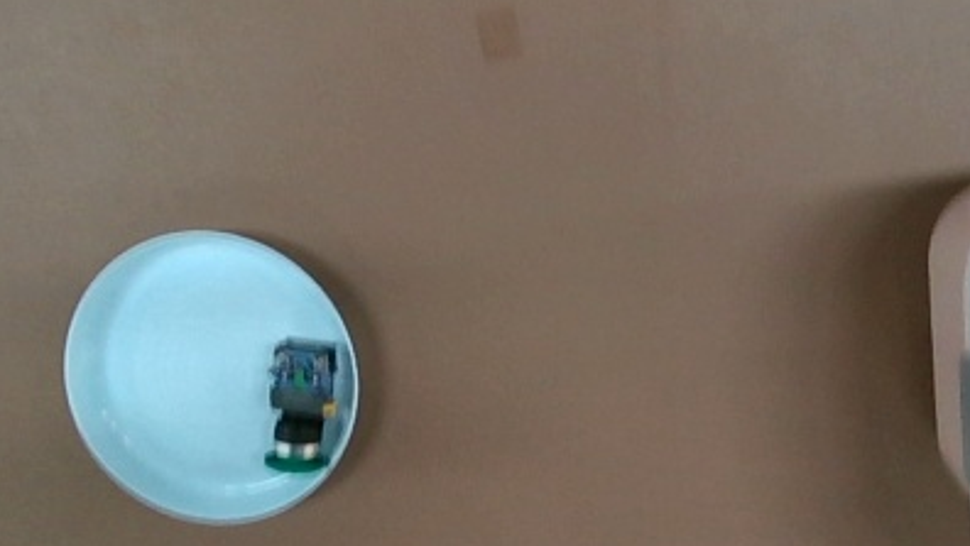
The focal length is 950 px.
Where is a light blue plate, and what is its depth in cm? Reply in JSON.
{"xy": [182, 321], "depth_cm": 59.4}
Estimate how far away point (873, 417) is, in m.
0.586
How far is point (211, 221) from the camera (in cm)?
58.7
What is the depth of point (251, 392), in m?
0.598
